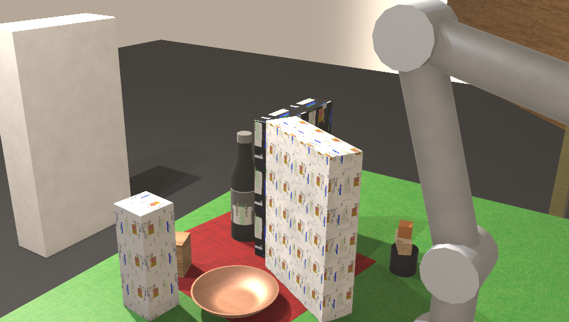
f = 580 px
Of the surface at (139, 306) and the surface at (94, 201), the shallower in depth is the surface at (139, 306).
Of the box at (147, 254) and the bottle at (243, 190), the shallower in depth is the box.
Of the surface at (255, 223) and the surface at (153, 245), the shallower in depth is the surface at (153, 245).
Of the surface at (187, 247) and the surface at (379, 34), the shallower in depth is the surface at (379, 34).
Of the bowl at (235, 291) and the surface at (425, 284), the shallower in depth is the surface at (425, 284).
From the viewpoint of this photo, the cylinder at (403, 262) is 110 cm away.
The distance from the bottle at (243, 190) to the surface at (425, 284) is 46 cm.
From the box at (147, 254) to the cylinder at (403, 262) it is 48 cm.
